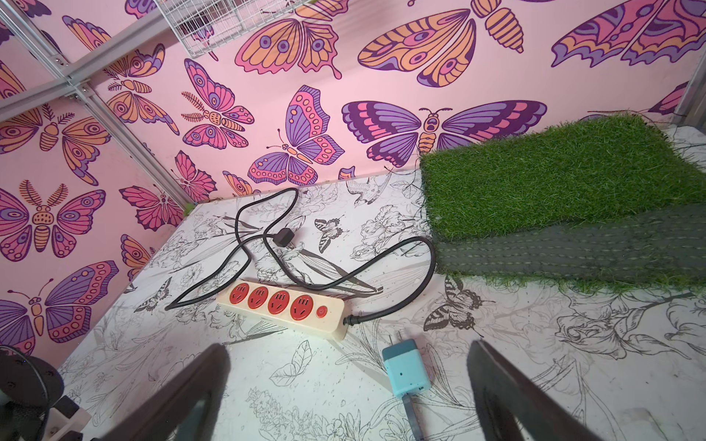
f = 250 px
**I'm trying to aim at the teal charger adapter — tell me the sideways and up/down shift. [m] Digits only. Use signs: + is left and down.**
(-0.061, 0.170)

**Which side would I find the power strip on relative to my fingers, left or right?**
left

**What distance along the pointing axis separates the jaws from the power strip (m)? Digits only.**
0.200

